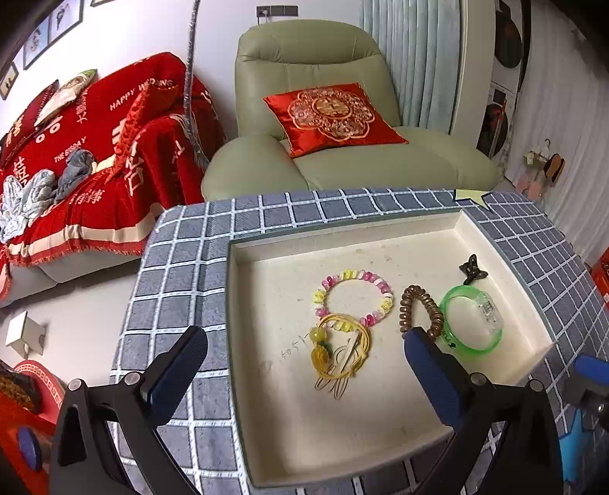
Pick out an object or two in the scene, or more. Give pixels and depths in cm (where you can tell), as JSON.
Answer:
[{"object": "cream tray", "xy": [380, 235], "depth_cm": 26.0}, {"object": "brown coil hair tie", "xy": [418, 310]}, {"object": "yellow cord ornament", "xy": [337, 349]}, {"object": "red cushion", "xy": [334, 116], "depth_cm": 72.1}, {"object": "pink-yellow bead bracelet", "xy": [355, 300]}, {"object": "red-covered sofa", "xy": [96, 133]}]

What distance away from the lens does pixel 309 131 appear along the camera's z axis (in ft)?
2.31

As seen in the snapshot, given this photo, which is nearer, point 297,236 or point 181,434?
point 181,434

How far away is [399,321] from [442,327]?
0.126 feet

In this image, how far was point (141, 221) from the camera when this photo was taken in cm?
62.5

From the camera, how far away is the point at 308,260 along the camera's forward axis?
24.4 centimetres

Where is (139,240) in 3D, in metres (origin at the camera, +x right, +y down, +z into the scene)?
(-0.540, -0.031, 0.646)

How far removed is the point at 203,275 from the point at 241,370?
0.393ft

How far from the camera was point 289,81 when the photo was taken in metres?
0.85

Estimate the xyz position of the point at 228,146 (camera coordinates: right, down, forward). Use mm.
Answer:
(-228, -307, 651)

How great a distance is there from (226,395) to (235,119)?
150.3cm

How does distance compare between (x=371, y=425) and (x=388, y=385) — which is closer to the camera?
(x=371, y=425)

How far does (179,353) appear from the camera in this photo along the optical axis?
0.255 feet

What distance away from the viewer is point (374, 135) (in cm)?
72.2

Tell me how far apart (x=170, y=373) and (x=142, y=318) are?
0.17m

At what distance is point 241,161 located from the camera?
57.4 centimetres

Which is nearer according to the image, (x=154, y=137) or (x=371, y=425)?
(x=371, y=425)

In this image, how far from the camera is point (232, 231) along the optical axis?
29.1 cm
